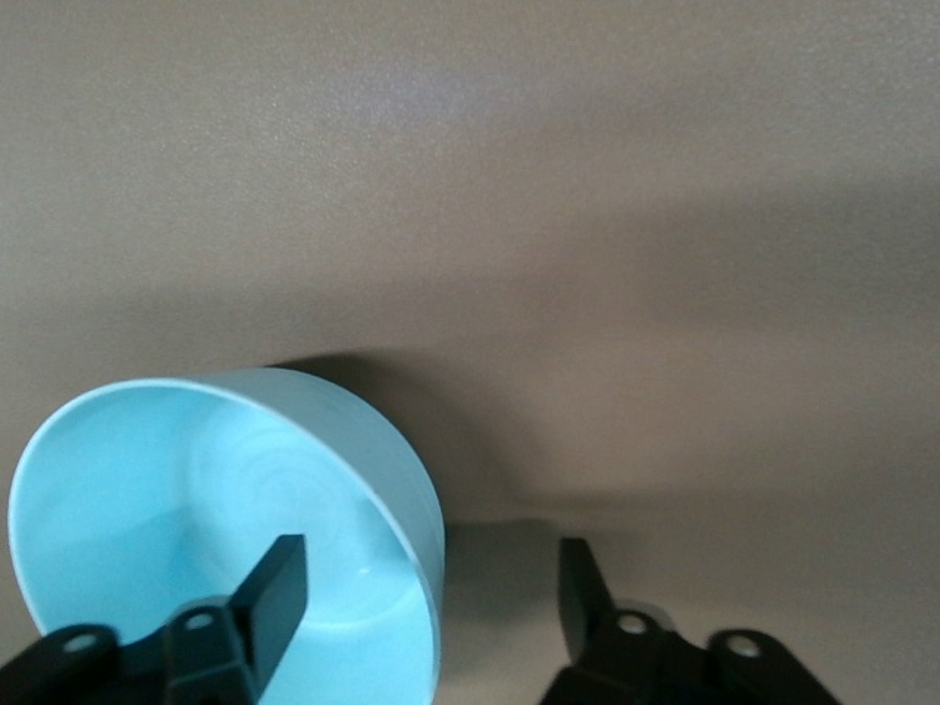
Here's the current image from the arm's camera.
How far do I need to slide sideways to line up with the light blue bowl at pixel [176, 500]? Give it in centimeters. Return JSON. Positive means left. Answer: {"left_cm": 8.7}
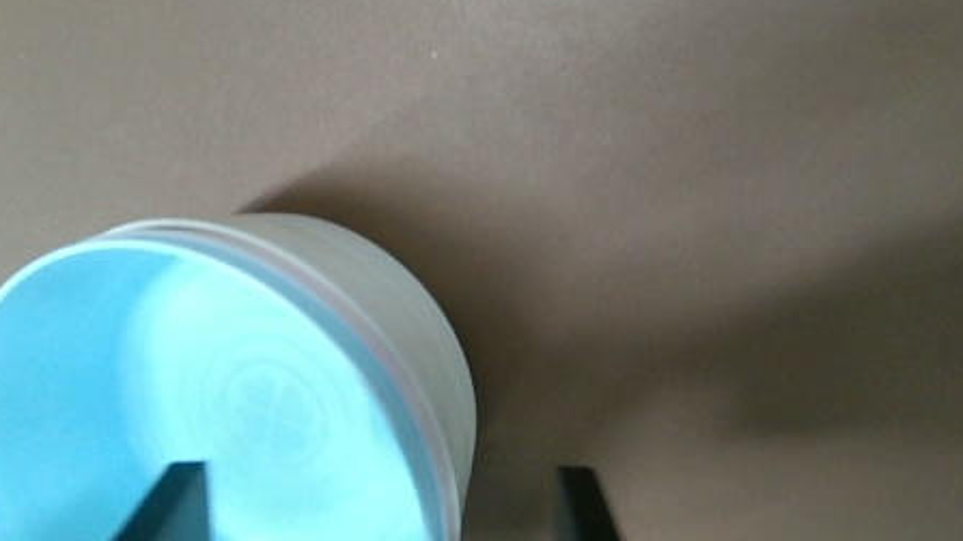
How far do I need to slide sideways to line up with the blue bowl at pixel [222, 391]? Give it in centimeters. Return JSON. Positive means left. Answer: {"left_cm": 4.4}
